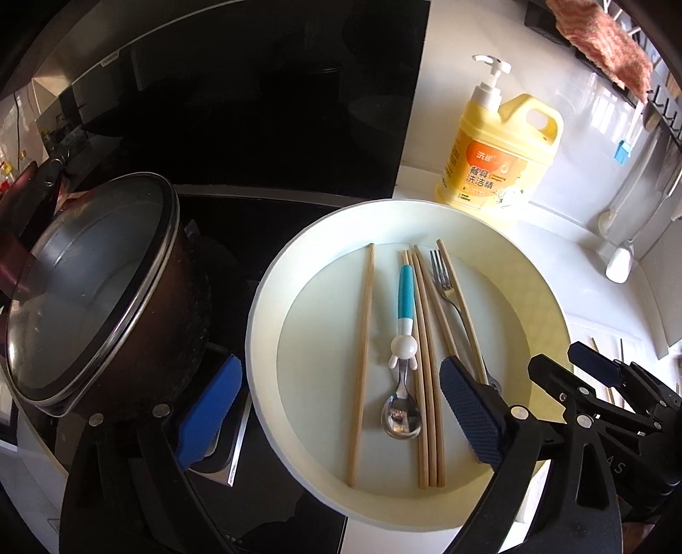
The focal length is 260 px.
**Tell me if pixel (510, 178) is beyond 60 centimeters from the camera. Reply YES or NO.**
NO

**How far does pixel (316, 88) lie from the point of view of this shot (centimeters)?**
It's roughly 23.0 centimeters from the lens.

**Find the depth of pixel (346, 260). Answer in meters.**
Somewhere near 0.275 meters.

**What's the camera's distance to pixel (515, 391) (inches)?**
That's 8.0 inches.

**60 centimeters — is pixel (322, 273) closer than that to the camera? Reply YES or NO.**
YES

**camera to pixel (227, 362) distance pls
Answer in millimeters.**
Roughly 99 millimeters.

